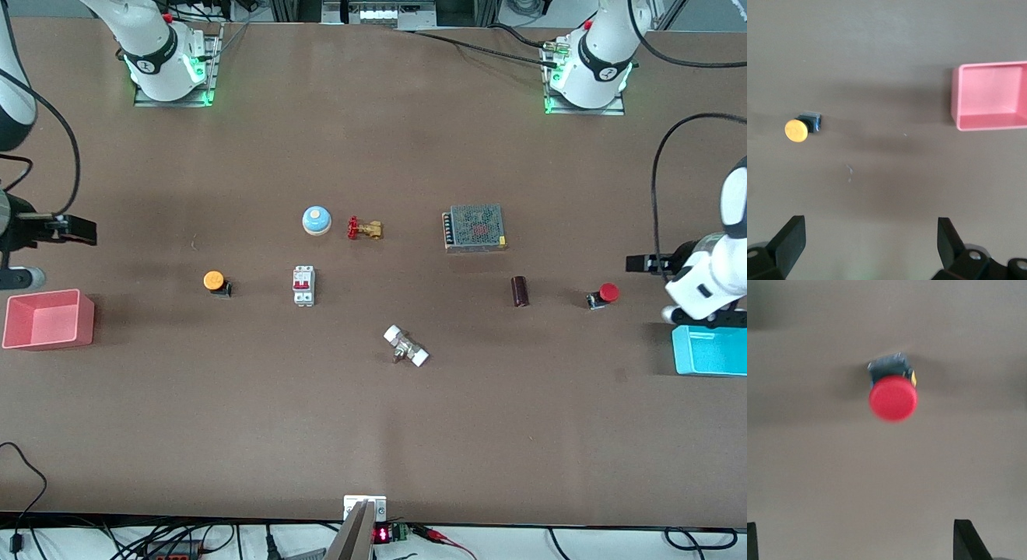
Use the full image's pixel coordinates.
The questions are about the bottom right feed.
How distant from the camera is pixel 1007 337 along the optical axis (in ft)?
1.03

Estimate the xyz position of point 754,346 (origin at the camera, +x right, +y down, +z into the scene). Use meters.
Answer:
(-0.125, -0.070, 0.309)

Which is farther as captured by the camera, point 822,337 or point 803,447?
point 803,447

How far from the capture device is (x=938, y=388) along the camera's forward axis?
1.105 feet

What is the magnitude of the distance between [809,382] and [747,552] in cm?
21.1

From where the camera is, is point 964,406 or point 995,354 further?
point 964,406

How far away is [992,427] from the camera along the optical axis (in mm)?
361

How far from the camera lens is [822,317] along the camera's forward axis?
0.30 metres

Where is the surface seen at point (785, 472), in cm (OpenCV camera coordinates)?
(-11.6, 6.0, 37.8)

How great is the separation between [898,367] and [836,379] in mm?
71

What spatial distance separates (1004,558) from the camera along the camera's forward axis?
0.46 m

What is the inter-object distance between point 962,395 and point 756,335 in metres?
0.21

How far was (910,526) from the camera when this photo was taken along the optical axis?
1.386ft

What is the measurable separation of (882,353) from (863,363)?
22mm

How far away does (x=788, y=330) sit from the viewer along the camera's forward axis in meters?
0.30

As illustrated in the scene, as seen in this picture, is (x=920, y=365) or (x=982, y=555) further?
(x=920, y=365)

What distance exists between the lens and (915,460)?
14.81 inches
